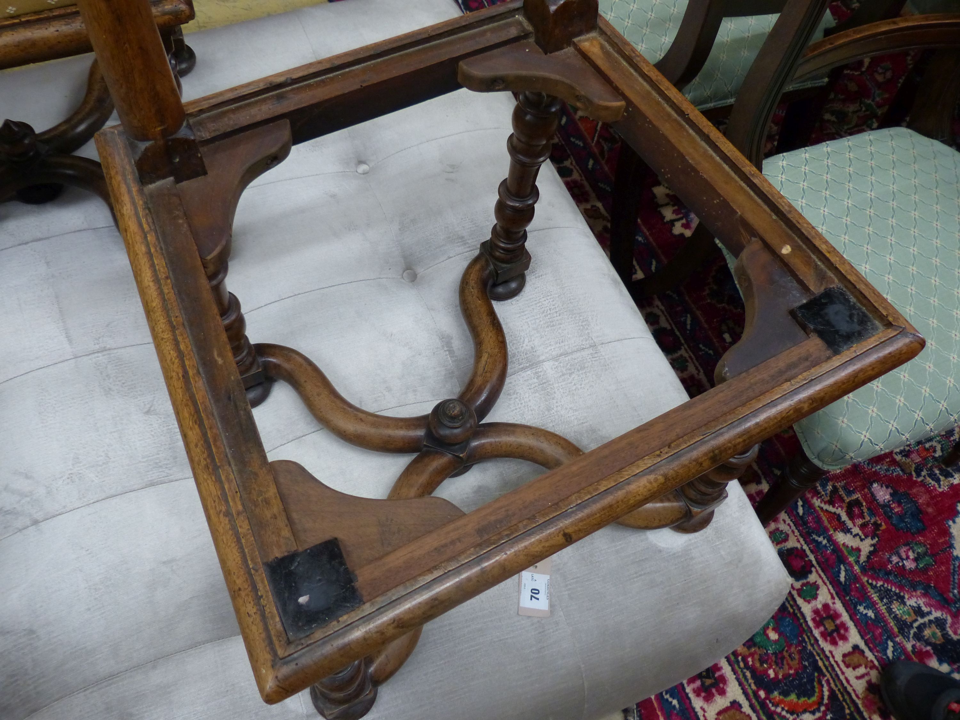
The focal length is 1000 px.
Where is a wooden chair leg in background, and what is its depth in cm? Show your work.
Pixel: (519, 192)
Edge pixels: (498, 298), (539, 92)
Size in the image = √((539 - 498)² + (298 - 92)²) = 210 px
Real size ≈ 23.9 cm
Distance = focal length × real size / size in the image = 1000 × 23.9 / 210 = 113.8 cm
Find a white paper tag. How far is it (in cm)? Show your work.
Pixel: (536, 590)
Edge pixels: (532, 616), (541, 560)
Size in the image = √((541 - 532)² + (616 - 560)²) = 57 px
Real size ≈ 5.9 cm
Distance = focal length × real size / size in the image = 1000 × 5.9 / 57 = 103.5 cm
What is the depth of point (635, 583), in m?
1.039
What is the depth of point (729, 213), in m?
0.905
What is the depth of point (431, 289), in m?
1.190
